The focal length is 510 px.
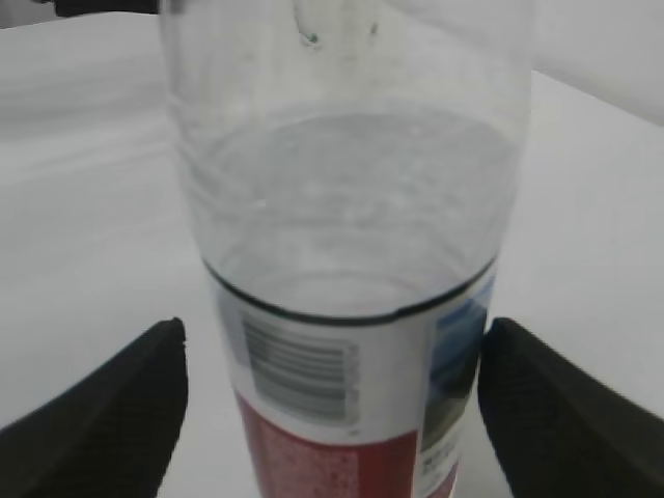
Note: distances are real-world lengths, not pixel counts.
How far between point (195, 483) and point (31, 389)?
86 mm

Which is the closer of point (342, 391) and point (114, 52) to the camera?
point (342, 391)

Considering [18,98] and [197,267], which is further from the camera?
[18,98]

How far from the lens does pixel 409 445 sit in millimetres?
98

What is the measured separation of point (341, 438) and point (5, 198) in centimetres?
32.0

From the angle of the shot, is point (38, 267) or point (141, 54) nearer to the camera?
point (38, 267)

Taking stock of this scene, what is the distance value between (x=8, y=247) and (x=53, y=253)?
28 mm

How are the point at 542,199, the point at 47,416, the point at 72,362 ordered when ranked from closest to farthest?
the point at 47,416
the point at 72,362
the point at 542,199

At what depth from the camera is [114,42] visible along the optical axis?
588mm

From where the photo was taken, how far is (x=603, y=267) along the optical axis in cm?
26.8

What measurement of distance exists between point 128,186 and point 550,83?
1.215 ft

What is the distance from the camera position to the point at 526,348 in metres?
0.10

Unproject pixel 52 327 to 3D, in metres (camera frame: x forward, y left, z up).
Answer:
(0.239, 0.131, -0.045)

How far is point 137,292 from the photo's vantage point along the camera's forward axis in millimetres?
258

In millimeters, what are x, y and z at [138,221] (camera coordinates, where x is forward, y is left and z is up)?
(307, 118, 5)

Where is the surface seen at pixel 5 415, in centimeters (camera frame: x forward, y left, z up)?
(20.2, 12.9, -7.3)

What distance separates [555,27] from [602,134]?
0.444 ft

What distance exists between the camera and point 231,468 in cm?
18.3

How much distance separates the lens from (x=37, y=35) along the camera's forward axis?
61.7cm

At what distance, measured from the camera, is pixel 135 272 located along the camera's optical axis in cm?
27.0

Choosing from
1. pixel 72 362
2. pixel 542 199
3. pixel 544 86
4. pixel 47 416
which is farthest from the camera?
pixel 544 86

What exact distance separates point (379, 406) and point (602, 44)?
440mm

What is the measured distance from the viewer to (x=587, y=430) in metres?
0.07
